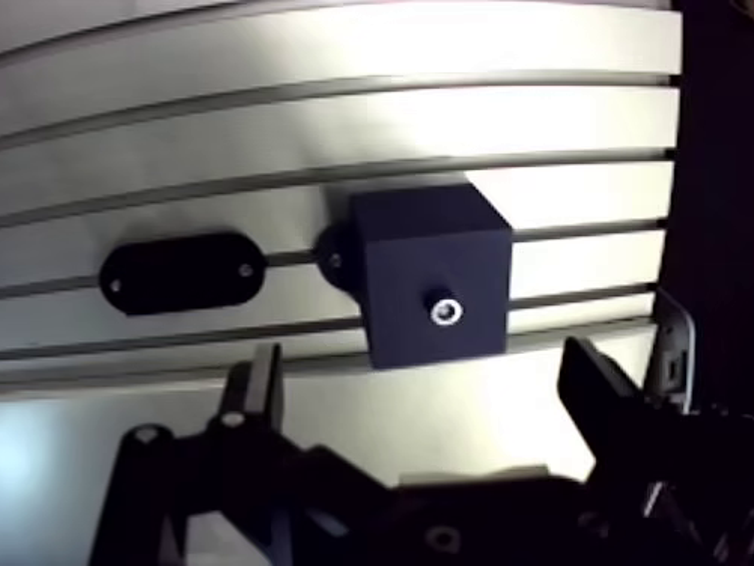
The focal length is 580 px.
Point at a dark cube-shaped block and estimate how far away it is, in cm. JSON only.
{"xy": [432, 231], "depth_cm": 27.6}
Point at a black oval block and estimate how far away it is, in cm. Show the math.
Location: (200, 271)
Edge pixels: (178, 238), (186, 308)
Size in the image = √((186 - 178)² + (308 - 238)²) = 70 px
Actual size ≈ 4.2 cm
Distance from the camera = focal length × actual size / size in the image = 580 × 4.2 / 70 = 34.8 cm
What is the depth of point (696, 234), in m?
1.375
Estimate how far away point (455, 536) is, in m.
0.082
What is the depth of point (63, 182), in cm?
32.0
